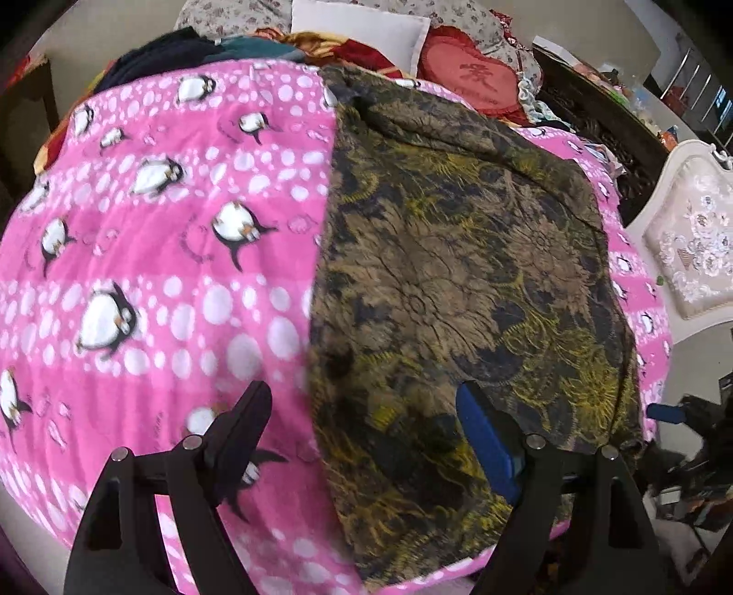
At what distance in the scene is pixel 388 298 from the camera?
16.6 centimetres

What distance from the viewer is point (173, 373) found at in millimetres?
124

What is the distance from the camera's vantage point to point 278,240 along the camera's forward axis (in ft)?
0.559

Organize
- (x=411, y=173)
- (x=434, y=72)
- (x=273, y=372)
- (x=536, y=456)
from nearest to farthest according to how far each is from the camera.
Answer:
(x=536, y=456) → (x=273, y=372) → (x=411, y=173) → (x=434, y=72)

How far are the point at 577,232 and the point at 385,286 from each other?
0.330 meters

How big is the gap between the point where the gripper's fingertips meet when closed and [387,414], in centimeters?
2.6

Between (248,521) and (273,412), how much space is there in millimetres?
61

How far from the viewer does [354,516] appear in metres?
0.108

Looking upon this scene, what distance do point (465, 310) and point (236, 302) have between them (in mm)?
155

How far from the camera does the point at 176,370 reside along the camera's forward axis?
0.410ft

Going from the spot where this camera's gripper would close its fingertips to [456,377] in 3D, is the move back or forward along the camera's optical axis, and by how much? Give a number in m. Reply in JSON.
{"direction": "forward", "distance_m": 0.044}

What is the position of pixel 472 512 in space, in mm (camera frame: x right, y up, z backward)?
(66, -124, -129)

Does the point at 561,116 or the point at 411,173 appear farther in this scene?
the point at 561,116

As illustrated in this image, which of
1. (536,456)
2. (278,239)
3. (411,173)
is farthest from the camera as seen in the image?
(411,173)

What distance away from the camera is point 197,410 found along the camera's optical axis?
0.118 m

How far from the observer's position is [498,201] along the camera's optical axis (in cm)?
26.4

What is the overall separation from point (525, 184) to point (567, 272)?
0.122 metres

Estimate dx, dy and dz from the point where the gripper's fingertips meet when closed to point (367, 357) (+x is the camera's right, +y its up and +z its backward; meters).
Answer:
(0.002, 0.009, -0.017)

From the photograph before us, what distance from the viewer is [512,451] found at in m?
0.066

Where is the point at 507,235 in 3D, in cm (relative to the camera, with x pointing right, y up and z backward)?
(14.3, 7.2, -25.1)

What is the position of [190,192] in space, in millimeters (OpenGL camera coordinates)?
(-140, 93, -181)

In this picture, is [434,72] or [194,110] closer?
[194,110]

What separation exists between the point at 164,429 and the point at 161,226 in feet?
0.456

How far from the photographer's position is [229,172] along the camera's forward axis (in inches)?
7.66

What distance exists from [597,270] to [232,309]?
400mm

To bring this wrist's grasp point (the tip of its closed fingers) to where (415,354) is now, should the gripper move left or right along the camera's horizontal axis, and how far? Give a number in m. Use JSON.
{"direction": "right", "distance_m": 0.031}
